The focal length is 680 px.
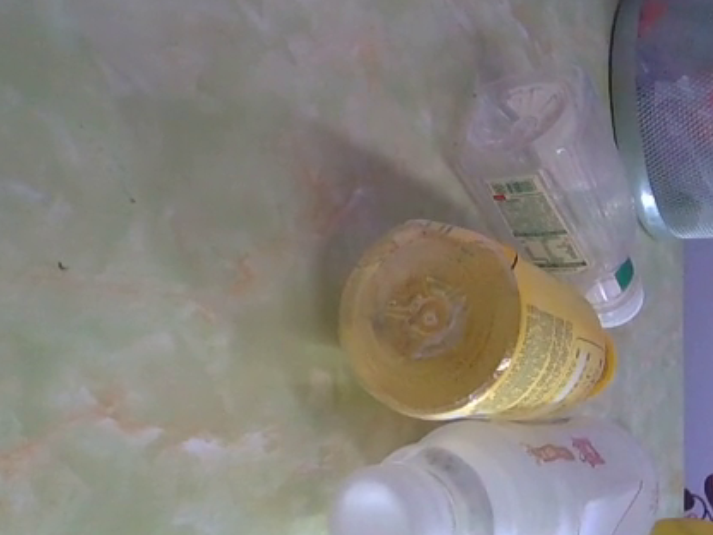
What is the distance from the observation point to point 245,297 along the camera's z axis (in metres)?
0.225

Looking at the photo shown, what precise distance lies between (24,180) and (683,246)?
70.8 centimetres

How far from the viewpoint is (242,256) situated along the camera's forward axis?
0.737ft

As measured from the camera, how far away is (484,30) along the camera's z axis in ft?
1.220

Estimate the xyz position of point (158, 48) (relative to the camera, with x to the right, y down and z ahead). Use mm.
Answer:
(-60, -67, 203)

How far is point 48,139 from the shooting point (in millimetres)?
173

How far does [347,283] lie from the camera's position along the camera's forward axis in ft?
0.797

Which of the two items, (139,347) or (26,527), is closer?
(26,527)

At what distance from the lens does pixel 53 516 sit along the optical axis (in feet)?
0.546

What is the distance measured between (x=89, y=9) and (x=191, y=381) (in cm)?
11.2

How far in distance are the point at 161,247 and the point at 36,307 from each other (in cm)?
4.3

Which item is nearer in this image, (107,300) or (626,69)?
(107,300)

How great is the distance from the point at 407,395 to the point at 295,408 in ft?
0.146

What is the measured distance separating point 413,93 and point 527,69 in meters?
0.130

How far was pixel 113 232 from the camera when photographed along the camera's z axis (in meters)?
0.187

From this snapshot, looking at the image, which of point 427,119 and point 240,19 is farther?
point 427,119

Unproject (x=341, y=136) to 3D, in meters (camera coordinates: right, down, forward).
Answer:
(-0.006, -0.052, 0.271)

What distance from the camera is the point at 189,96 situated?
0.693 ft

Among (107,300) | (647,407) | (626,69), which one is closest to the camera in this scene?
(107,300)

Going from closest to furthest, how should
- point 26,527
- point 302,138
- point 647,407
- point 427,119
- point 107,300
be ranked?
1. point 26,527
2. point 107,300
3. point 302,138
4. point 427,119
5. point 647,407

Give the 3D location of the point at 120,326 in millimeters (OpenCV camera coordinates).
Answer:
(-67, 17, 186)

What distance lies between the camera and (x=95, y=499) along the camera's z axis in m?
0.176

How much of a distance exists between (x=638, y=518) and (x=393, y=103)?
0.747 feet
